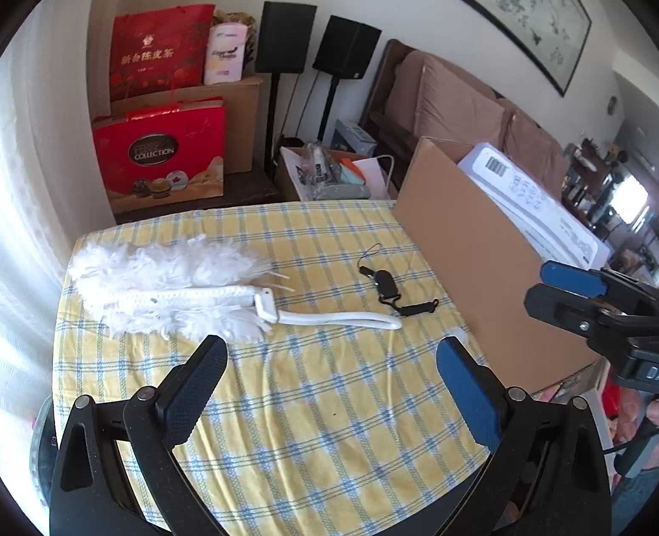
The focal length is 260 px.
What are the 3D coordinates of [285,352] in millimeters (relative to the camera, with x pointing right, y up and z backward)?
(-40, -77, -228)

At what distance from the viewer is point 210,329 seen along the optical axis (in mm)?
205

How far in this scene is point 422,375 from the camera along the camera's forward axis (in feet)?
0.795

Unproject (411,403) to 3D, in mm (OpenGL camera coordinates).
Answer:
(79, -131, -220)

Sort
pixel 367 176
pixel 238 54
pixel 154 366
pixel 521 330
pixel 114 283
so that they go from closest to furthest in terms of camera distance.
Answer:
pixel 114 283, pixel 154 366, pixel 521 330, pixel 238 54, pixel 367 176

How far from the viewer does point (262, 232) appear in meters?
0.313

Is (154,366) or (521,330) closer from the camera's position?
(154,366)

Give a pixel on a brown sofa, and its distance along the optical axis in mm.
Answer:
[455,105], 784 mm

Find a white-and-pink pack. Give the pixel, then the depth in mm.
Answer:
(226, 55), 428 mm

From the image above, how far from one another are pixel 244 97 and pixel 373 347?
0.597 metres

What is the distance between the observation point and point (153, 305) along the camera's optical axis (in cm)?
17.9

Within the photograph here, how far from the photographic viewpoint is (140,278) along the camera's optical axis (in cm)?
17.3

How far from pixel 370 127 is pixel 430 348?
0.939 metres

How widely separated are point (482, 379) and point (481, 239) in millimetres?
226

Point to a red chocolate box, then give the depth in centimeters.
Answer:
(162, 154), 43.5 centimeters

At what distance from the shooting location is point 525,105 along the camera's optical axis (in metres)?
1.117

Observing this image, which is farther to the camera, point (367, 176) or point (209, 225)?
point (367, 176)

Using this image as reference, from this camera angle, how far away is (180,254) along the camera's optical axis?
0.187 m

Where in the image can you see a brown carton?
(238, 118)

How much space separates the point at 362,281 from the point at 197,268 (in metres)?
0.184

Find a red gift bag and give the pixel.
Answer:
(162, 42)

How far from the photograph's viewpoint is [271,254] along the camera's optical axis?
0.971ft
